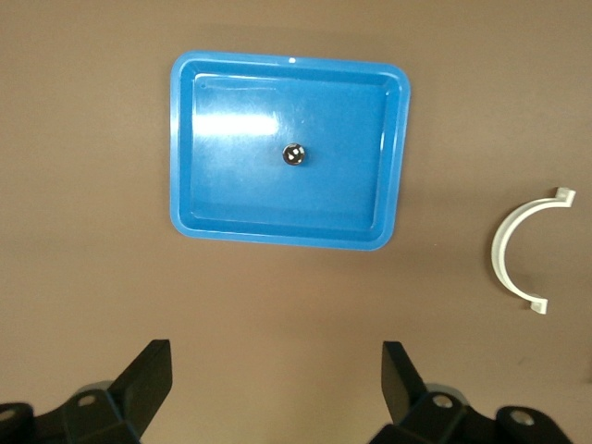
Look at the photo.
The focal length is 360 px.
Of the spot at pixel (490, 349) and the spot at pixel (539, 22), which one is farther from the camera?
the spot at pixel (490, 349)
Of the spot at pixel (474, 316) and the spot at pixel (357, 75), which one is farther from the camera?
the spot at pixel (474, 316)
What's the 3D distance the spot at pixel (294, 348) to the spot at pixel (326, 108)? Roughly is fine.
about 15 inches
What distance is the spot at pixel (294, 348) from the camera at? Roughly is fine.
about 24 inches
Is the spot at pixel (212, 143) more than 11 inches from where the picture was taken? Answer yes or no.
yes
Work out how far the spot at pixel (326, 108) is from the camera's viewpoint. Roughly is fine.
about 21 inches
